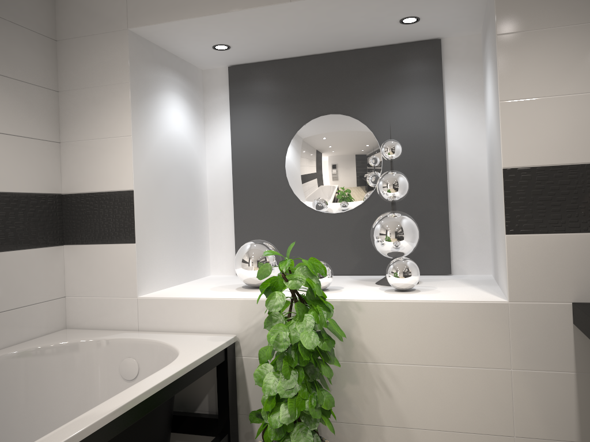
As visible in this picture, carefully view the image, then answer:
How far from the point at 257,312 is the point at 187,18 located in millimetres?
1501

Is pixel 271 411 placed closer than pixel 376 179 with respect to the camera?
Yes

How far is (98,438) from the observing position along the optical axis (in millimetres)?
1513

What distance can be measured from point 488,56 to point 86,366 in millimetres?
2488

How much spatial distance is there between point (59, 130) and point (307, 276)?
65.0 inches

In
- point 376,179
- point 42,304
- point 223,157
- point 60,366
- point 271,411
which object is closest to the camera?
point 271,411

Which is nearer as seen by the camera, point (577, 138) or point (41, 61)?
point (577, 138)

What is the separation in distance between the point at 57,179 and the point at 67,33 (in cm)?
80

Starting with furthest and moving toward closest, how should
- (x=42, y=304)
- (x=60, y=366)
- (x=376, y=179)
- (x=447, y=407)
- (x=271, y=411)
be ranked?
(x=376, y=179) → (x=42, y=304) → (x=60, y=366) → (x=447, y=407) → (x=271, y=411)

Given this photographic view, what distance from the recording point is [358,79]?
314 centimetres

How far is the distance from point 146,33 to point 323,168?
1.26 meters

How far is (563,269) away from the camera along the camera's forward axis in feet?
6.79

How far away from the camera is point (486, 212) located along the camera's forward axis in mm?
2948

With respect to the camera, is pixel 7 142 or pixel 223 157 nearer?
pixel 7 142

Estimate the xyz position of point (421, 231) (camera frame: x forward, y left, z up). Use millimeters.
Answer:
(3027, -750, -163)

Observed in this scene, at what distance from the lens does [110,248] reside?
106 inches

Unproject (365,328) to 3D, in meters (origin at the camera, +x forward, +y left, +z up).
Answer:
(2.30, -0.32, -0.56)

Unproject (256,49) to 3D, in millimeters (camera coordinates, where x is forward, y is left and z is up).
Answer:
(3085, 231, 934)

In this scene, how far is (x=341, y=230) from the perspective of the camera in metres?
3.17

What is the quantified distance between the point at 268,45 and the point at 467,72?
3.86 ft

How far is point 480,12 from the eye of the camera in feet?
8.65

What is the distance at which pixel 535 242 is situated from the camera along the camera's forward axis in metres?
2.10

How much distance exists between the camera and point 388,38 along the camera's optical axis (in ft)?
9.76
